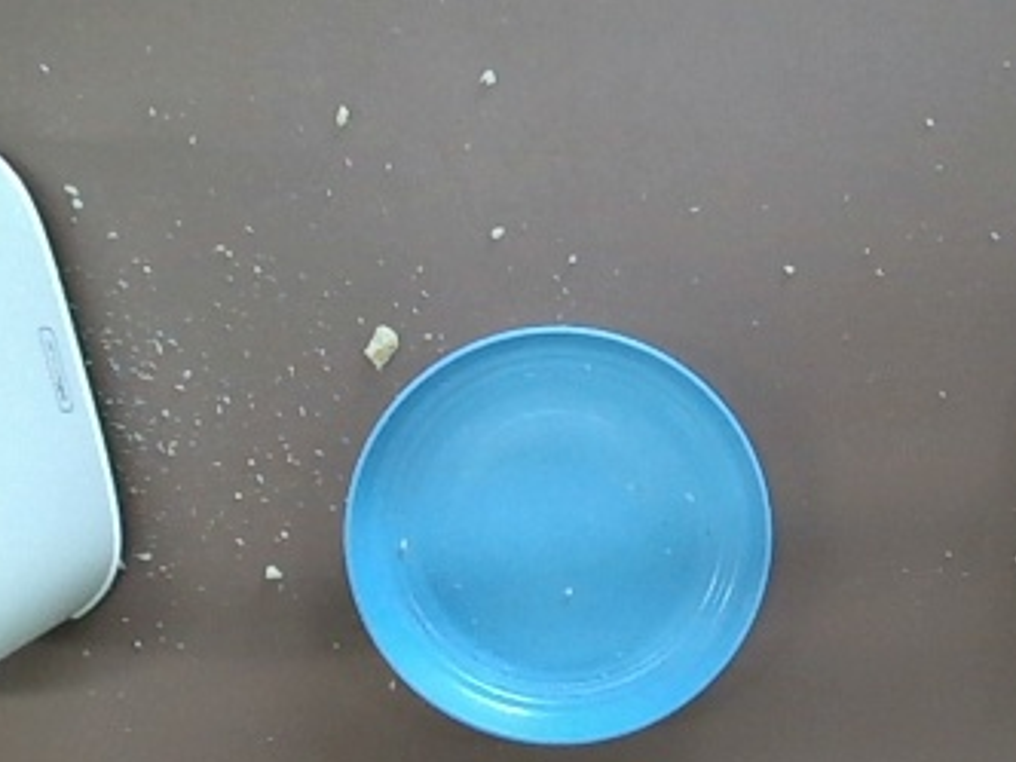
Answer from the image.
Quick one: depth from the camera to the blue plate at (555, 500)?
It's 0.564m away.
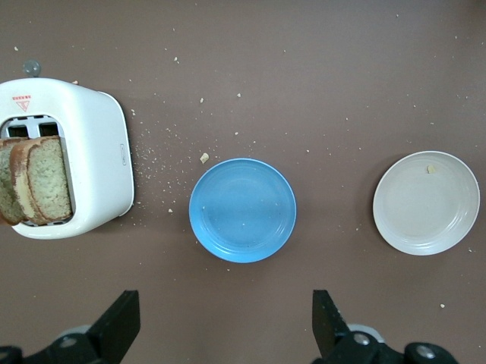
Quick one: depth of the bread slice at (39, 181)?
It's 0.357m away.
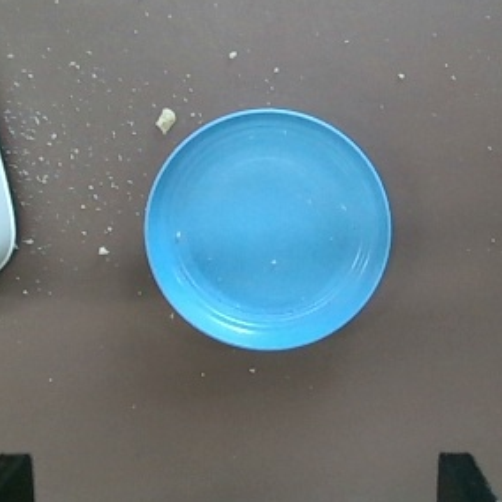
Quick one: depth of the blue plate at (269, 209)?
It's 0.564m away.
